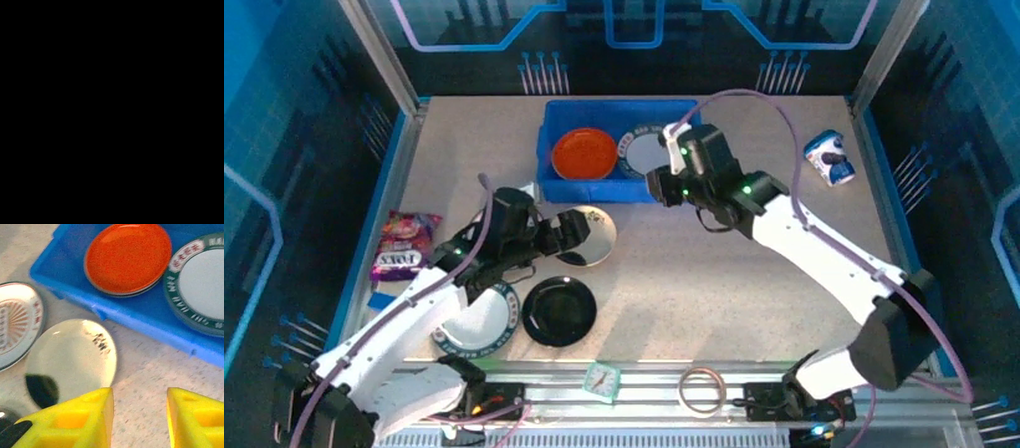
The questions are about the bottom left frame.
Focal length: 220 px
fingertip move to the orange-red plate @ (127, 256) (L/R, U/D, F/B): left: 19 millimeters, up: 3 millimeters and forward: 328 millimeters
the blue plastic bin @ (141, 325) ahead of fingertips along the approach axis: 157 millimeters
end effector tip to the cream plate @ (71, 358) distance: 281 millimeters
the sunburst plate @ (0, 326) L-R distance from jaws: left: 256 millimeters
